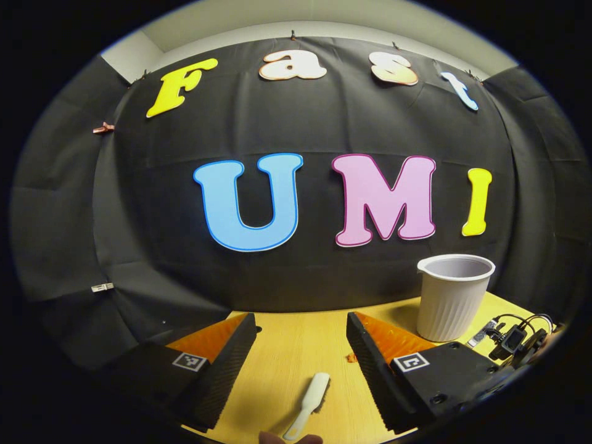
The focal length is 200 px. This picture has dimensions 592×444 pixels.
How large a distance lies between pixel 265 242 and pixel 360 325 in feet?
1.71

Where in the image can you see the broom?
(308, 404)

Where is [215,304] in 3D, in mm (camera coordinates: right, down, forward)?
(-317, 368, 667)

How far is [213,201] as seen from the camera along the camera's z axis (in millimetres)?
602

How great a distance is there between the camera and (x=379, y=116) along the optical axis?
0.55 meters

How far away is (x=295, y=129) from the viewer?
57.2 centimetres

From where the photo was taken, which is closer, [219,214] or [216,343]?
[216,343]

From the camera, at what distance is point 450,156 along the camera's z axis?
554 millimetres

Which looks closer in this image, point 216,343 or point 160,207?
point 216,343

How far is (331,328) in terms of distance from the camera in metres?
0.55

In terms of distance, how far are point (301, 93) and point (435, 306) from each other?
0.87m

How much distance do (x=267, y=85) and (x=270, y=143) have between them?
0.29 m

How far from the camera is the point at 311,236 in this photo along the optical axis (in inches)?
24.19

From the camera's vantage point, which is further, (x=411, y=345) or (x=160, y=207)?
(x=160, y=207)

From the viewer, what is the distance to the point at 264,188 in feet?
1.96

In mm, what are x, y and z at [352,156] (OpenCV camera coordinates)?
(178, -236, 574)

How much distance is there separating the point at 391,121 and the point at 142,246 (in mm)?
1114

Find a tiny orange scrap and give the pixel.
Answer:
(349,357)

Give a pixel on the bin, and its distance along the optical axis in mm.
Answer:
(452, 296), 350 mm

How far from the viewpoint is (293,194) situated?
59.3 cm
